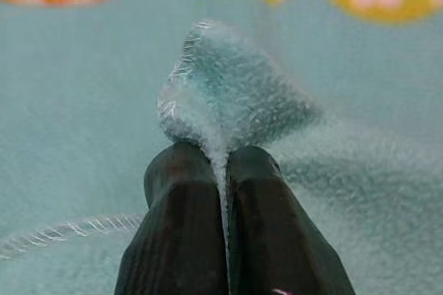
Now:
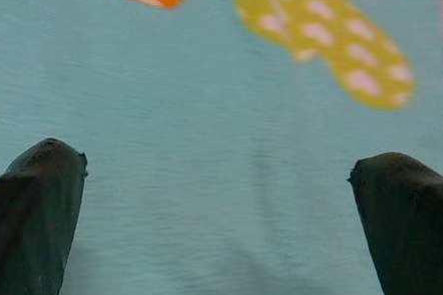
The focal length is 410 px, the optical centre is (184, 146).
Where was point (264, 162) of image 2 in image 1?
hidden
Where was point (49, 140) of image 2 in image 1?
on the gripper
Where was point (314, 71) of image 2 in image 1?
[298, 4]
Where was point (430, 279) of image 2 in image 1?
on the gripper
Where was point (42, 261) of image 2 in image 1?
on the gripper
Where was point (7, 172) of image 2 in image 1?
on the gripper
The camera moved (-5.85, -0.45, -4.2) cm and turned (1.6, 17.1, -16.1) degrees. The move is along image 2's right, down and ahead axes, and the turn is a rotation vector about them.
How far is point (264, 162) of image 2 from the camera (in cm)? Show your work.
Match in image 1: hidden, so can't triangulate
Depth ≈ 16.3 cm
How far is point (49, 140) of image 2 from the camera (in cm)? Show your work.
Match in image 1: it moves with the camera, so can't triangulate
Depth ≈ 9.6 cm
